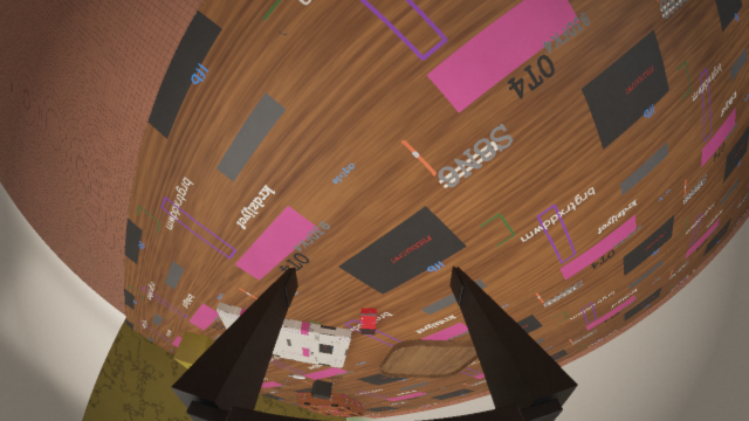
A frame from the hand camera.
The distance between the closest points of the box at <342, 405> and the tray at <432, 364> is 0.234 m.
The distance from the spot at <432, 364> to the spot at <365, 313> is 0.227 m.
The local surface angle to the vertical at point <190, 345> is 0 degrees.
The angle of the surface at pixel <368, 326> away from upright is 90 degrees.
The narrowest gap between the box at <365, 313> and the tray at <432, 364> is 0.057 m.
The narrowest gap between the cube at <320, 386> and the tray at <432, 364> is 0.161 m.
